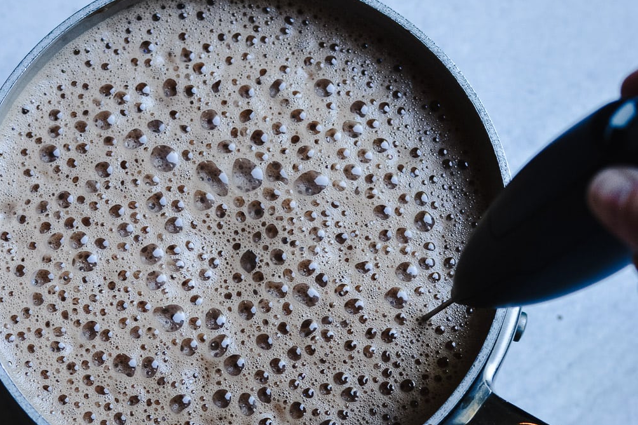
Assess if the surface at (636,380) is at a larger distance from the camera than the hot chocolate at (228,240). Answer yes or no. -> yes
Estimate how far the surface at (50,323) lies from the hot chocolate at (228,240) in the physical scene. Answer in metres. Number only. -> 0.061
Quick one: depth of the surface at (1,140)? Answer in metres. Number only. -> 0.510
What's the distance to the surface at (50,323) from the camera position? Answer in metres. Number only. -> 0.494
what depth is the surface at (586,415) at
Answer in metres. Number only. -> 0.571
